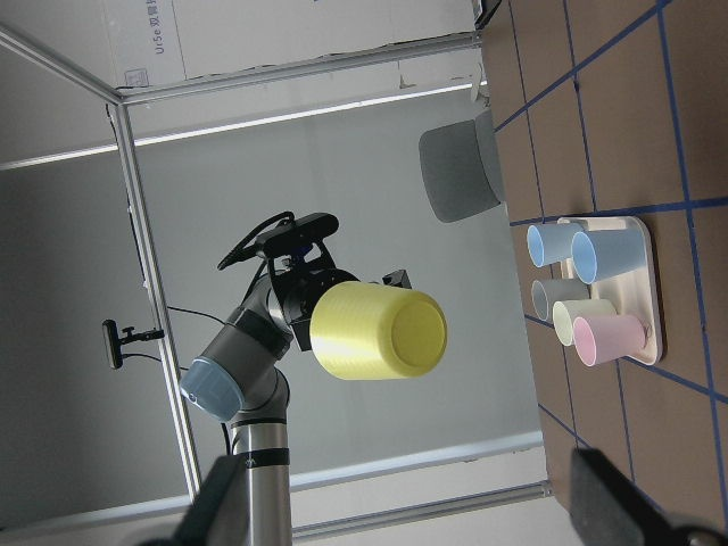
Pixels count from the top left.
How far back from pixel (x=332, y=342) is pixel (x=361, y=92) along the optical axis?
6.7 ft
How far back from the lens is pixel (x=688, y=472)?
2.4 ft
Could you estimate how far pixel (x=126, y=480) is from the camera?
8.4 ft
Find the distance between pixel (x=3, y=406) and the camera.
8.3 ft
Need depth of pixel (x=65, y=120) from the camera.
8.1 ft
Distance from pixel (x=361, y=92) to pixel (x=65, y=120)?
4.5 ft
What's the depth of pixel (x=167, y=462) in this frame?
8.4 ft
